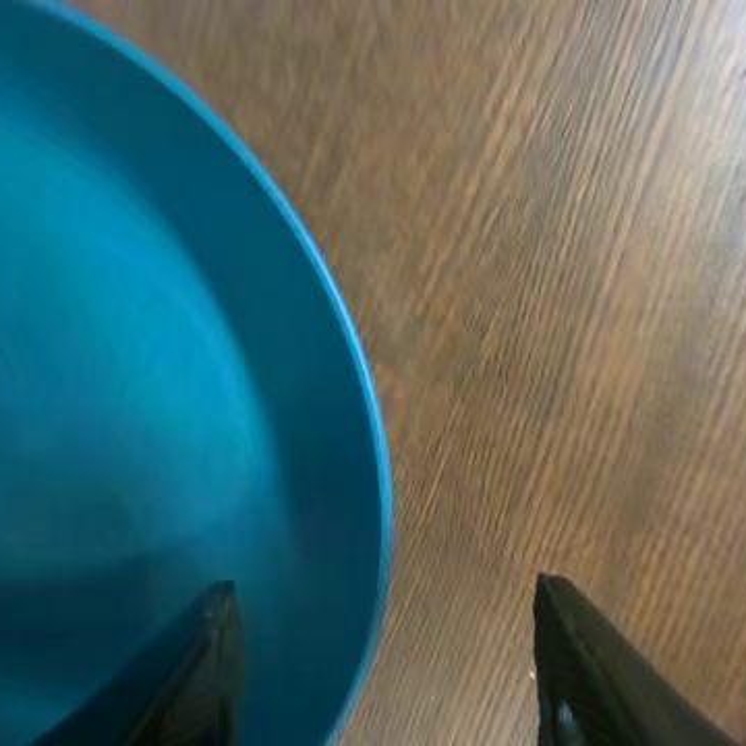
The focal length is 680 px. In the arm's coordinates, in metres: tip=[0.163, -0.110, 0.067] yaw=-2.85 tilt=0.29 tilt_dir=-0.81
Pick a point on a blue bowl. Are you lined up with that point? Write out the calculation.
Blue bowl: pixel (48, 423)
Where the gripper would land: (413, 456)
Error right in the image ≈ -0.093 m
Error up in the image ≈ 0.008 m
Image right, in the arm's axes = (cos(yaw), sin(yaw)) = (cos(-2.85), sin(-2.85)) = (-0.958, -0.287)
Image up, in the arm's axes = (-sin(yaw), cos(yaw)) = (0.287, -0.958)
Move = error right × image right + error up × image up = -0.093 × (-0.958, -0.287) + 0.008 × (0.287, -0.958) = (0.091, 0.019) m
Goal = tip + move = (0.163, -0.110) + (0.091, 0.019) = (0.254, -0.091) m
Length of the move = √(0.091² + 0.019²) = 0.093 m
Lined up (within 0.02 m)? 0.093 ≥ 0.02, so no
